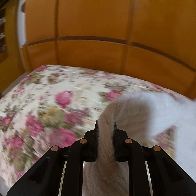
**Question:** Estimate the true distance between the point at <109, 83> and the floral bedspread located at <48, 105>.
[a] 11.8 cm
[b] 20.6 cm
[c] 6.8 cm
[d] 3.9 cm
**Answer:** b

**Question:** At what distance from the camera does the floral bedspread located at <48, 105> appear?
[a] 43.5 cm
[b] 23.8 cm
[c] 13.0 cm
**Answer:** b

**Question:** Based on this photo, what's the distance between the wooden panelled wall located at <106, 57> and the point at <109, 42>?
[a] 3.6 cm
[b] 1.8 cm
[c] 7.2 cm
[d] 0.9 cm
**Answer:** c

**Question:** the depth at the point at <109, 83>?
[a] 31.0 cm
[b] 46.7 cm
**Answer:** a

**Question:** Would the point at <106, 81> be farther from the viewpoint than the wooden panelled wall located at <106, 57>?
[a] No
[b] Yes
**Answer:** a

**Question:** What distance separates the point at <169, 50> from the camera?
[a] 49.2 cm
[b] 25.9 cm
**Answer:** b

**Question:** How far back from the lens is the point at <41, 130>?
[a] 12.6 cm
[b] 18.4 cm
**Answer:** b

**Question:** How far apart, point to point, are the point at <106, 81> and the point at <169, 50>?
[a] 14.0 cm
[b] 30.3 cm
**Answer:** b

